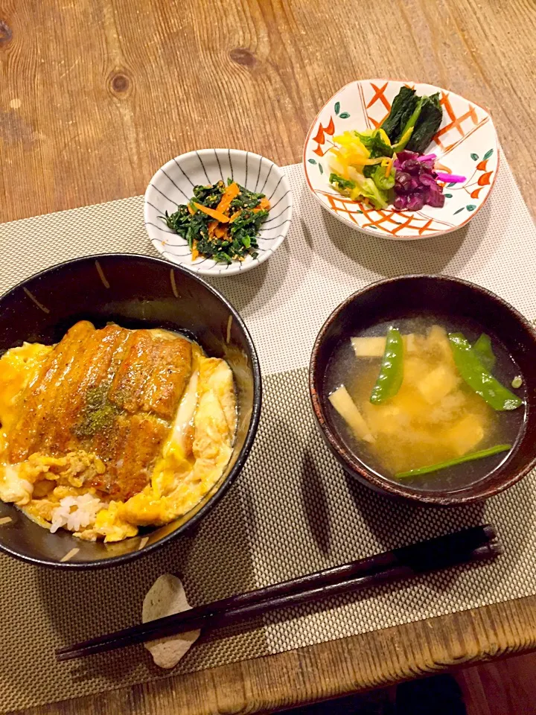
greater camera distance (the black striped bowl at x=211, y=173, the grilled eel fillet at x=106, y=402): the black striped bowl
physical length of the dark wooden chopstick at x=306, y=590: 22.5 cm
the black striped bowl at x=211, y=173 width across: 9.5 cm
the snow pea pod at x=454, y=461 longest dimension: 5.7 cm
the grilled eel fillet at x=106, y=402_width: 7.6 cm
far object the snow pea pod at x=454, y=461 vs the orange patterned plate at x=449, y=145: the orange patterned plate
